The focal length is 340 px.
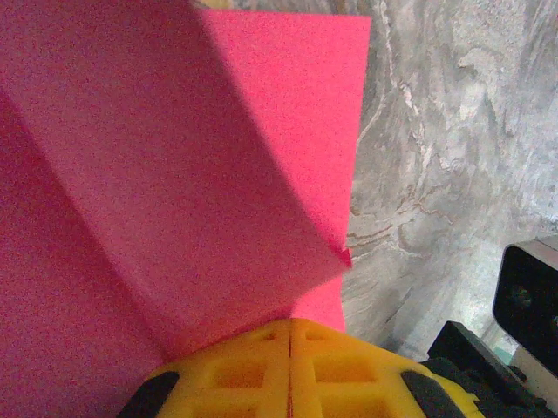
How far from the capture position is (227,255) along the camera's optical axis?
0.068 m

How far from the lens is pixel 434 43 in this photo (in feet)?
0.329

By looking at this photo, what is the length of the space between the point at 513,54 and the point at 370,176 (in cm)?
11.7

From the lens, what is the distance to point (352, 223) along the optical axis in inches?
3.96

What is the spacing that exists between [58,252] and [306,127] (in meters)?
0.048

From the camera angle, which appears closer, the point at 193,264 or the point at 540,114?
the point at 193,264

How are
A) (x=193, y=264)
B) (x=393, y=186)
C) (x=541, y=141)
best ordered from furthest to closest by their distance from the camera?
(x=541, y=141), (x=393, y=186), (x=193, y=264)

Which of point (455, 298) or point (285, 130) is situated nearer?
point (285, 130)

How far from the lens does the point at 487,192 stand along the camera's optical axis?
206mm

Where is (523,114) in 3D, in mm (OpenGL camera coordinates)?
(146, 58, -205)

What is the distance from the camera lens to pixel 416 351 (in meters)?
0.212

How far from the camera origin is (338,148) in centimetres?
7.8

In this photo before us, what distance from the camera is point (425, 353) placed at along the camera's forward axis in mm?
231

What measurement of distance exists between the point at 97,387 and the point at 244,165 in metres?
0.045

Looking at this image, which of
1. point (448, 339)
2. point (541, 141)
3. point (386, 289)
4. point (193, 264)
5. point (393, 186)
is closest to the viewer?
point (193, 264)

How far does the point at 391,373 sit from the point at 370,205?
53 mm

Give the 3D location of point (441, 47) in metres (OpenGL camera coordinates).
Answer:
(0.049, 0.050, -0.104)

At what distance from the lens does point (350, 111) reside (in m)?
0.076

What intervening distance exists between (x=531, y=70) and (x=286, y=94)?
0.191 metres

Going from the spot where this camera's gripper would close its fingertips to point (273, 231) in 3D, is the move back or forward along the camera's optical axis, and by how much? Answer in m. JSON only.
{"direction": "back", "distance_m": 0.018}

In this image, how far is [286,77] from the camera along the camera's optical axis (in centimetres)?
6.2

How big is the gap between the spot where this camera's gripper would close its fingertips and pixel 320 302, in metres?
0.013

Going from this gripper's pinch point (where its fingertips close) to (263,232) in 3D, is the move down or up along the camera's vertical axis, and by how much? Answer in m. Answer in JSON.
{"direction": "up", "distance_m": 0.030}

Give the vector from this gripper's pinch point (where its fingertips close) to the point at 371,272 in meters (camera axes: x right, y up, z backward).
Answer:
(0.030, 0.013, -0.029)

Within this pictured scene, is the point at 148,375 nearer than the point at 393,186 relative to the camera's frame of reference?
Yes

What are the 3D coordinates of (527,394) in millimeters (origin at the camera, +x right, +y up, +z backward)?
(102, -77, -142)

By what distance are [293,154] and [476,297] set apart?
305 mm
